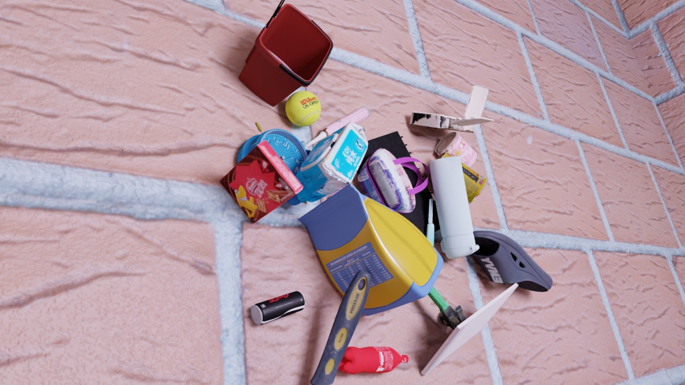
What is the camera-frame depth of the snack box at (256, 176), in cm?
74.2
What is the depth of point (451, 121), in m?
1.058
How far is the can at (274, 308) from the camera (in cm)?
74.1
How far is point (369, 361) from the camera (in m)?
0.786
